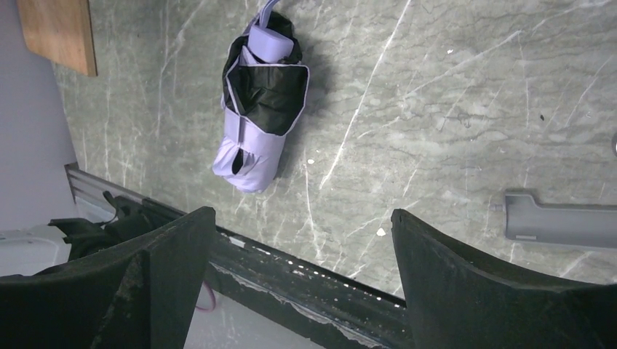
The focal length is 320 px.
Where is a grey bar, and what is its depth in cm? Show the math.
Position in the image: (560, 218)
Edge pixels: (557, 245), (562, 203)
Apparent span = sqrt((562 - 557)**2 + (245 - 203)**2) = 42 px
Actual span ~ 3.4 cm
Distance = focal length * actual span / apparent span = 320 * 3.4 / 42 = 25.9 cm
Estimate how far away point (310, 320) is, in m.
0.42
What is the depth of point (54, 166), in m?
0.68
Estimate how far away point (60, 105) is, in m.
0.66
